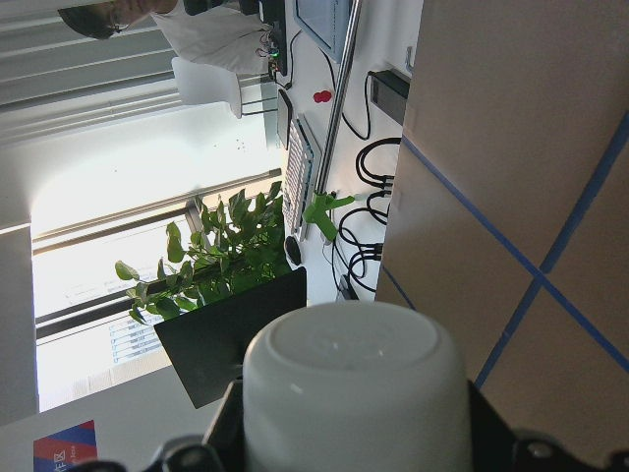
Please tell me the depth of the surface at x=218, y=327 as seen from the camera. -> ~93.2 cm
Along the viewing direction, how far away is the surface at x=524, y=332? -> ~46.0 cm
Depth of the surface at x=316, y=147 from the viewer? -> ~102.7 cm
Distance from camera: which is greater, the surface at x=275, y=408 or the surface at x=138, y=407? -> The surface at x=138, y=407
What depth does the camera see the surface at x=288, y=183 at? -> ~128.8 cm
